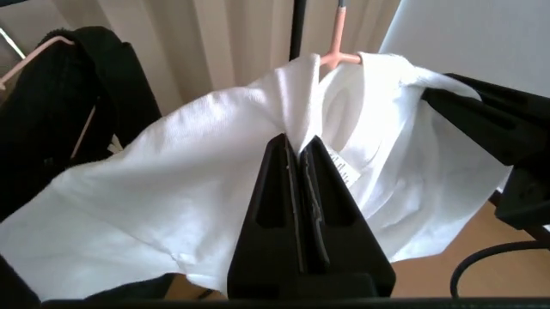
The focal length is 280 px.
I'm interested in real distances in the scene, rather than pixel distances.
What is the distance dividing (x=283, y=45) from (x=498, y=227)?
4.365 feet

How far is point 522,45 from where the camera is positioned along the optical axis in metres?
1.106

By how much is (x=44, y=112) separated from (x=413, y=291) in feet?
4.554

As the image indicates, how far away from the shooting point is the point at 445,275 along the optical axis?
121.8cm

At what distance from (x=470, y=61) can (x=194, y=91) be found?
1.254 m

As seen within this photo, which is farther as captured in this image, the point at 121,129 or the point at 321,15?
the point at 321,15

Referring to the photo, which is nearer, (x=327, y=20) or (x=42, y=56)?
(x=42, y=56)

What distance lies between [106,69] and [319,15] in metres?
0.803

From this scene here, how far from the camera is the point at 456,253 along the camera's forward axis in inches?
50.49

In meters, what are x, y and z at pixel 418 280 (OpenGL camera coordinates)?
(0.640, -0.559, -1.223)

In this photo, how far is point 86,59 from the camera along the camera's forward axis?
0.372 meters

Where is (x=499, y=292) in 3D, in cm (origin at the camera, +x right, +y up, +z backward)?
(96.0, -58.8, -117.4)

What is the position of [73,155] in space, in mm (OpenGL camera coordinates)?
(-278, -3, -387)

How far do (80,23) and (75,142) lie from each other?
0.357 m

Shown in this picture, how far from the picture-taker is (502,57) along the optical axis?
117.6 centimetres

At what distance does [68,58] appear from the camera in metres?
0.352

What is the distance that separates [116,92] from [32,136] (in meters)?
0.114

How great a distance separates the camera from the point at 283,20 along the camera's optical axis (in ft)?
3.018

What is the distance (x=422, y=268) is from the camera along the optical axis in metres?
1.252

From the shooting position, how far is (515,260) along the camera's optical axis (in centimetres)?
125.3
